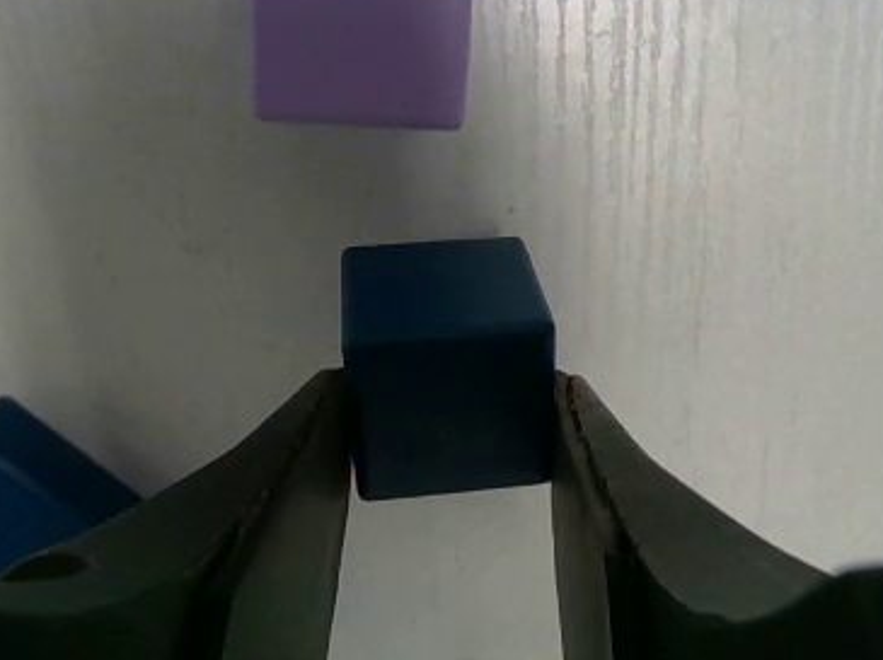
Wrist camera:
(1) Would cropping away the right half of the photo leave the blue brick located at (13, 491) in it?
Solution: yes
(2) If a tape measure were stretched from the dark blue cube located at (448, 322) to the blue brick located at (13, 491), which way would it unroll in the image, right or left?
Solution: left
